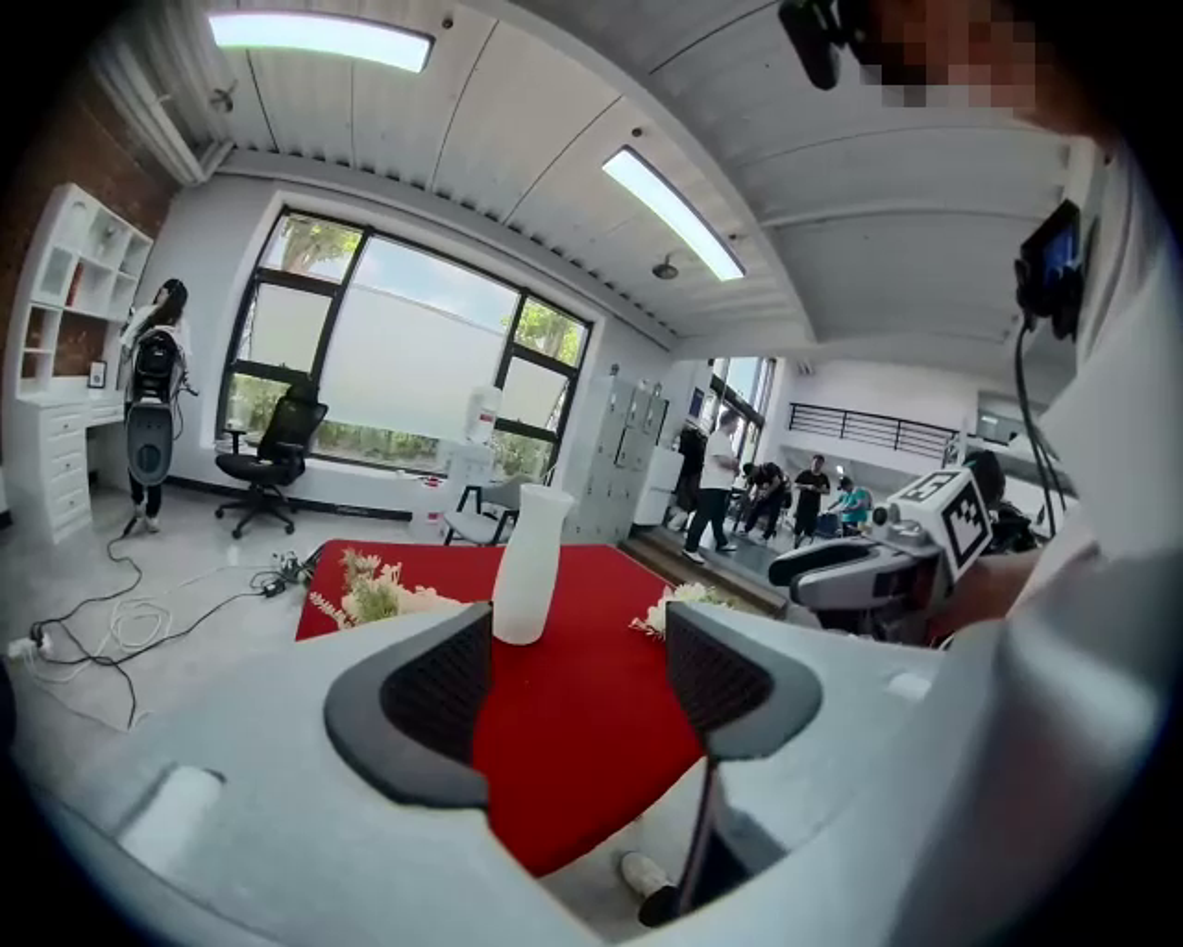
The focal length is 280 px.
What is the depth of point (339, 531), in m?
1.748
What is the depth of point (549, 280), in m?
2.603
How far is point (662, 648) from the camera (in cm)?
46.0
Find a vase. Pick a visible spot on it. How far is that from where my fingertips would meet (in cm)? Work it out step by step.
Where the fingertips would meet: pixel (603, 598), depth ≈ 11.0 cm
Vase: pixel (535, 566), depth ≈ 38.9 cm
Forward = object depth - fingertip depth = 38.9 - 11.0 = 27.9 cm
Right of the fingertips ≈ -8.0 cm
Down from the fingertips ≈ 8.8 cm
Total distance = sqrt(forward^2 + right^2 + down^2) = sqrt(27.9^2 + (-8.0)^2 + 8.8^2) = 30.3 cm
